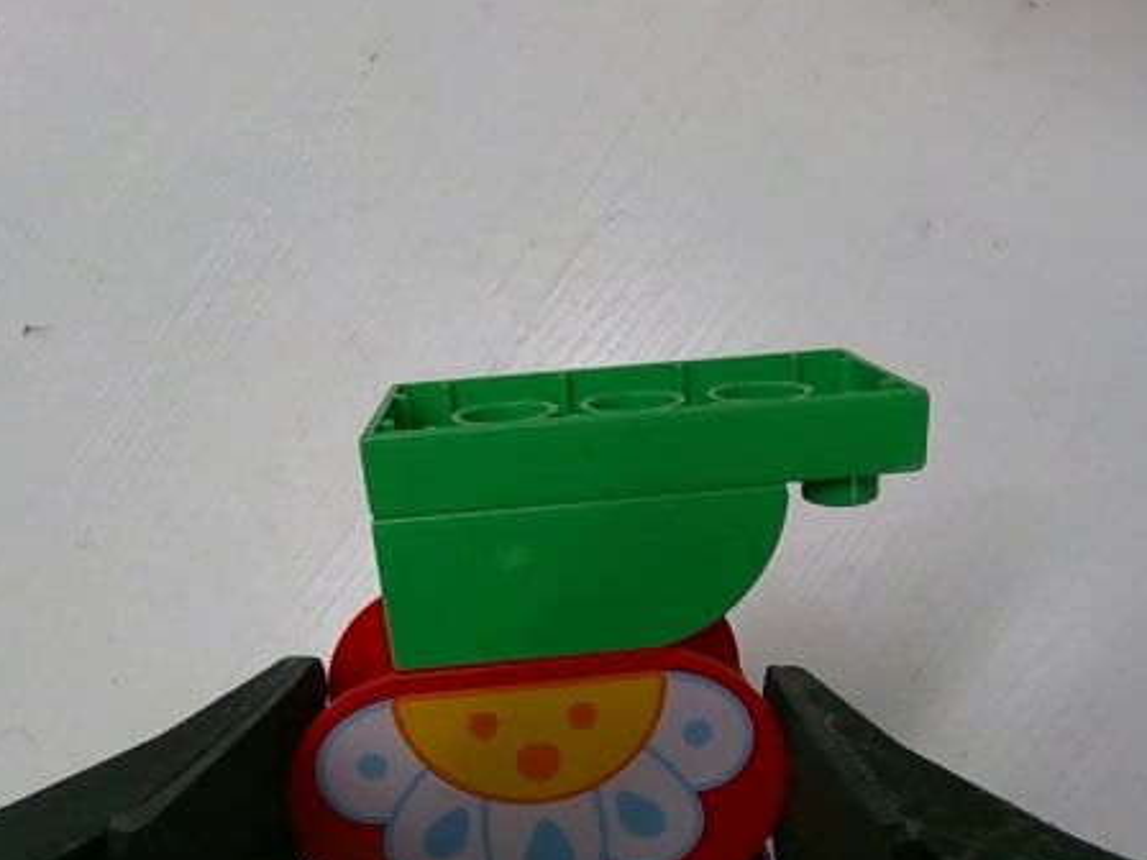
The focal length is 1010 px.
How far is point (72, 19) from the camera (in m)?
0.358
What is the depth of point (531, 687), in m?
0.120
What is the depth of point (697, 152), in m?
0.320
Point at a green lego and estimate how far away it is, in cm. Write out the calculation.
Pixel: (579, 513)
Edge pixels: (373, 530), (876, 484)
Size in the image = √((876 - 373)² + (530 - 484)²) = 505 px
Physical size ≈ 5.7 cm
Depth = focal length × physical size / size in the image = 1010 × 5.7 / 505 = 11.4 cm
